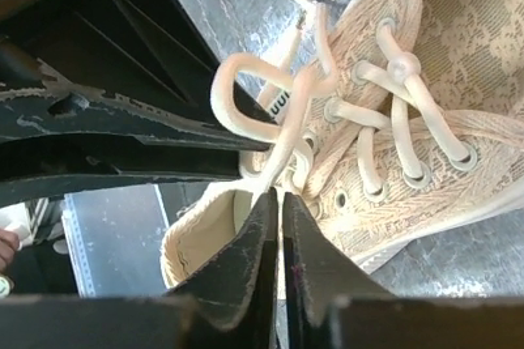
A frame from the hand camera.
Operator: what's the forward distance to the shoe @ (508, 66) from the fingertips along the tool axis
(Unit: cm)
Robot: Around 3.0 cm to go.
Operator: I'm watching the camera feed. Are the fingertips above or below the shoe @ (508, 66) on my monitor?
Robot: In the image, the fingertips are below the shoe @ (508, 66).
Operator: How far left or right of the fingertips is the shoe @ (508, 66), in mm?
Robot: I'd say 67 mm to the right.
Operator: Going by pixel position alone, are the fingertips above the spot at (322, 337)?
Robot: Yes.
